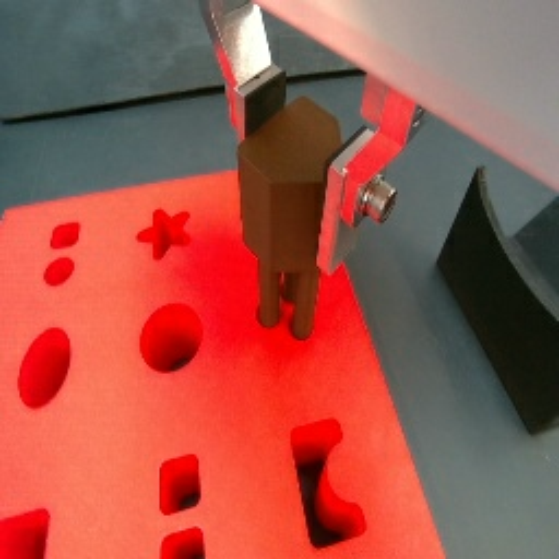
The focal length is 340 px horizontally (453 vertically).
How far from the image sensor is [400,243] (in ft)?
1.010

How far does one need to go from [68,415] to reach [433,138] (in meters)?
0.400

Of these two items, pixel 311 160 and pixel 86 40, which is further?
pixel 86 40

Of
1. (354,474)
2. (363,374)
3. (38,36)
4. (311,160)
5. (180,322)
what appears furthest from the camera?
(38,36)

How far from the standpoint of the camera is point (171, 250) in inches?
9.02

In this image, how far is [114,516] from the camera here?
152 millimetres

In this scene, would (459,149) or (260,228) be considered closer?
(260,228)

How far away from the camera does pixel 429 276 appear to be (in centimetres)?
29.0

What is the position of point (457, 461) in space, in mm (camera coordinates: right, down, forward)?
(118, 86, 216)

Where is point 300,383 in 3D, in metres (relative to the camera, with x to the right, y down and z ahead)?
(0.015, 0.041, 0.185)

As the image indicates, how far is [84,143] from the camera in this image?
1.212 ft

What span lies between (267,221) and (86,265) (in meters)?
0.148

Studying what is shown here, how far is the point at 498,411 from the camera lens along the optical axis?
0.764ft

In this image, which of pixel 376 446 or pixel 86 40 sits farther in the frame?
pixel 86 40

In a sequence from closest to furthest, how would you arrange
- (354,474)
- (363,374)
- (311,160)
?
(311,160) < (354,474) < (363,374)

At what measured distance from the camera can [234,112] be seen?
0.132m

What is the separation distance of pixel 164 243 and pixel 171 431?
0.398 feet

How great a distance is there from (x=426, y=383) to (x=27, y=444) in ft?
0.795

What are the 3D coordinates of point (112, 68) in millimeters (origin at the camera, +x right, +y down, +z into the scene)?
(-185, -185, 392)

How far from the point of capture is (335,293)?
214 millimetres

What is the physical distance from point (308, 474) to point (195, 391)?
8.3 centimetres

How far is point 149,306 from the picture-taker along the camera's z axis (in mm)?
207

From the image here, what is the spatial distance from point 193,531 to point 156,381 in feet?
0.199
